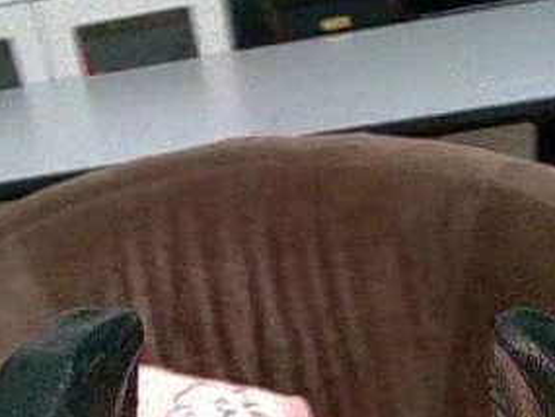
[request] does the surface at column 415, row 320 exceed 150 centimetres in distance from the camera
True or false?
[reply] false
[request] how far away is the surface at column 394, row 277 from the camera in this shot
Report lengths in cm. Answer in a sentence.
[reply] Along the camera's viewing axis, the surface at column 394, row 277 is 76.2 centimetres out.
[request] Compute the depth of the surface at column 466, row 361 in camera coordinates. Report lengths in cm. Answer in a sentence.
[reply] The range from the camera to the surface at column 466, row 361 is 72.1 centimetres.
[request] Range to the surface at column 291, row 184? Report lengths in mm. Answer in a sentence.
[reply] The surface at column 291, row 184 is at a depth of 817 millimetres.
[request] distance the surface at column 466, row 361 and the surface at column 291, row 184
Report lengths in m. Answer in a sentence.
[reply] The distance from the surface at column 466, row 361 to the surface at column 291, row 184 is 0.247 metres.
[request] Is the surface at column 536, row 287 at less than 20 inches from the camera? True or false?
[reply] false
